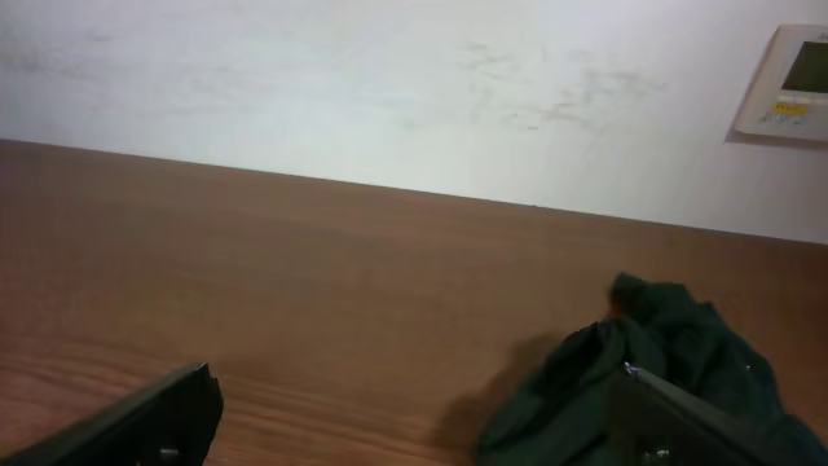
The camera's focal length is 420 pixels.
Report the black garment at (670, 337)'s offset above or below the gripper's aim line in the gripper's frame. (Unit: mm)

Down 123 mm.

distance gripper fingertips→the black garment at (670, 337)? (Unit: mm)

281 mm.

